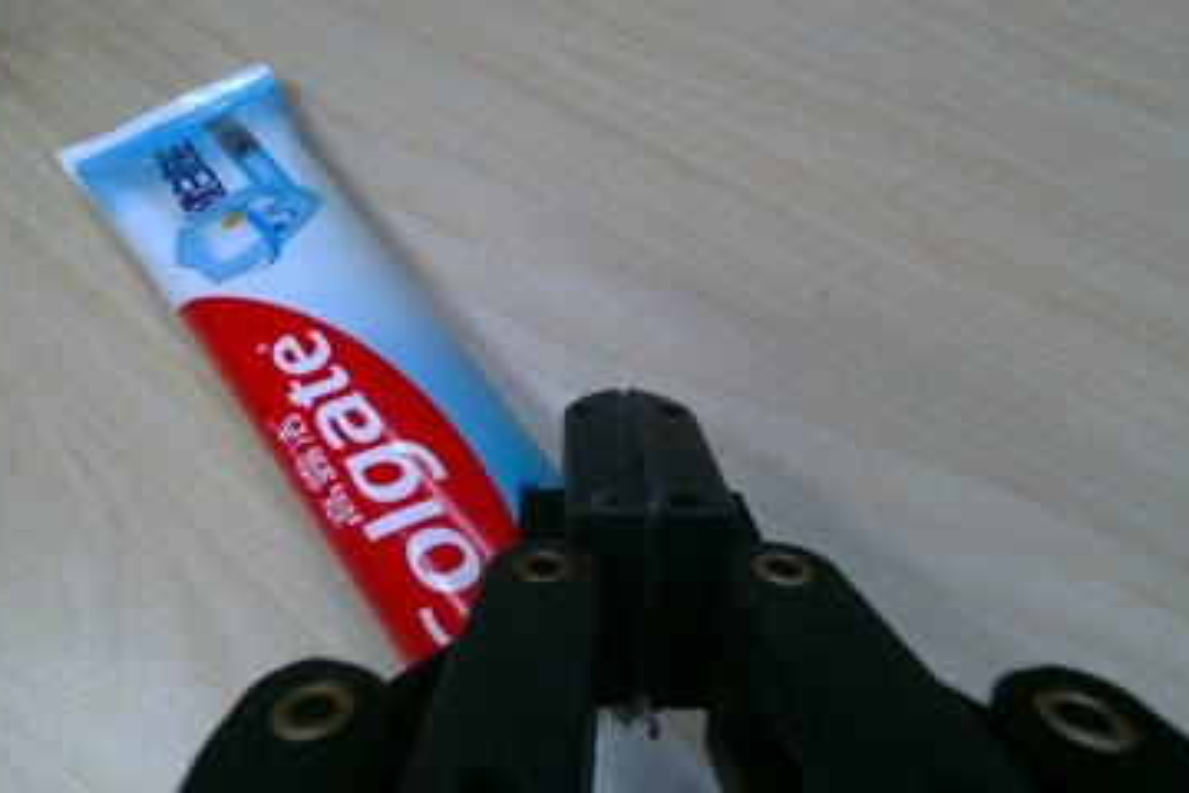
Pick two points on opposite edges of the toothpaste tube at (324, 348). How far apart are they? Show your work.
Actual span ≈ 4.2 cm
Opposite edges: (241, 406), (412, 287)
Span in pixels = √((412 − 241)² + (406 − 287)²) = 208 px
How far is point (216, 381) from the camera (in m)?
0.164
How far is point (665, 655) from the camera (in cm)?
7.9
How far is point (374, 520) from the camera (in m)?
0.115
